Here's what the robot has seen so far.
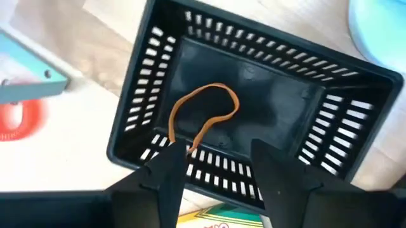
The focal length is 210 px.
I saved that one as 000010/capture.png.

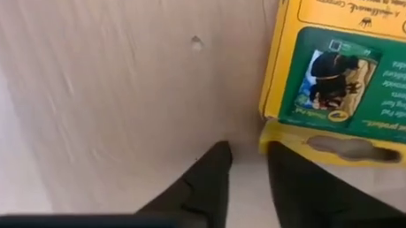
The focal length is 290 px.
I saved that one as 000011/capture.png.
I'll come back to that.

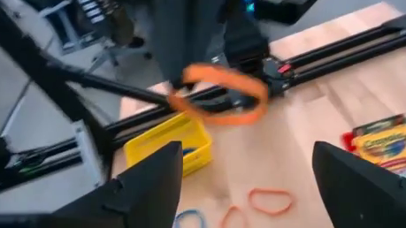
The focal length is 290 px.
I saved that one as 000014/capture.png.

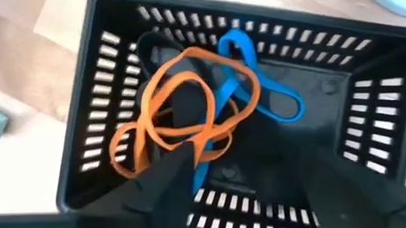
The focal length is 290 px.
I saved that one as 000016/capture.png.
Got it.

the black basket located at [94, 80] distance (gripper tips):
9.0 cm
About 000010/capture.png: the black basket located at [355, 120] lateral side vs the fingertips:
right
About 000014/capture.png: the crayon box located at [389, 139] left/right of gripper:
right
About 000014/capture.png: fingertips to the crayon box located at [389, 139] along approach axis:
25.8 cm
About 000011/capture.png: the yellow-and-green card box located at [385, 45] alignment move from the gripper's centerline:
right 3.6 cm, up 4.3 cm
